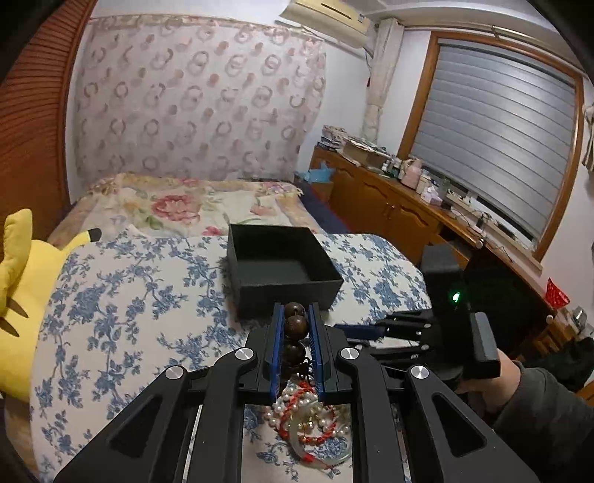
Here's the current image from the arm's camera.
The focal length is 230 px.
From the look of it, the point at (136,357) is 6.9 in from the camera.
From the look of it, the point at (392,300) is 14.3 in from the camera.
From the look of it, the point at (418,181) is 60.6 in from the camera.
